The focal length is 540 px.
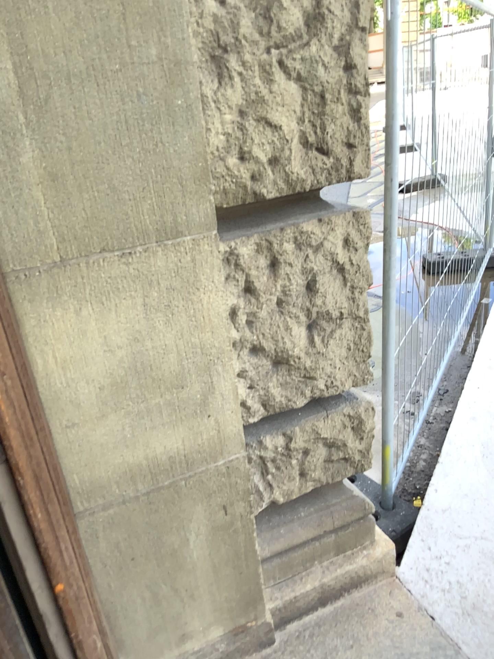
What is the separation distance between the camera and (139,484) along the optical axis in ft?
3.71

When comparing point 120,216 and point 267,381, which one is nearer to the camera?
point 120,216

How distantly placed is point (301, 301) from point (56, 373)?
55cm

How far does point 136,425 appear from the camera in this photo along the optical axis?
1.08 meters

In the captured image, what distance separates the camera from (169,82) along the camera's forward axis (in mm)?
891

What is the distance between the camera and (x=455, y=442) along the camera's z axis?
2252mm

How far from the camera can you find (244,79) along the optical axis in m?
1.00

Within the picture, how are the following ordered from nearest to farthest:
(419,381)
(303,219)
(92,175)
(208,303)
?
(92,175), (208,303), (303,219), (419,381)

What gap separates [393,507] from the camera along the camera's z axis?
6.98 feet

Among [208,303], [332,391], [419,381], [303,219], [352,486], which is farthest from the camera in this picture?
[419,381]

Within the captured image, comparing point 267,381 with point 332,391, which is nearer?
point 267,381

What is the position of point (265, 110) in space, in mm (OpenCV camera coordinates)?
(32, -413, 1037)

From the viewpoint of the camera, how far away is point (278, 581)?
1.49m

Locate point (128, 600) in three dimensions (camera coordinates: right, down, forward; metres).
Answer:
(-0.27, 0.61, 1.22)

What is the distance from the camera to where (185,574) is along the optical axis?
1.26 metres

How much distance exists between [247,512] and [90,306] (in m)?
0.64

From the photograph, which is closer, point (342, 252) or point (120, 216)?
point (120, 216)

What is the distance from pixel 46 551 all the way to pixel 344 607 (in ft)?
3.30

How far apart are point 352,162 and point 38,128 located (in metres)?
0.64

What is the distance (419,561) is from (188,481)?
3.03 feet

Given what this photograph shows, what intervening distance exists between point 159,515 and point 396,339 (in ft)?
3.61

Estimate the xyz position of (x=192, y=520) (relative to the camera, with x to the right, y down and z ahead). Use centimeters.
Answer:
(-12, 43, 122)

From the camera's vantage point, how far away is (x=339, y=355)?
133 centimetres
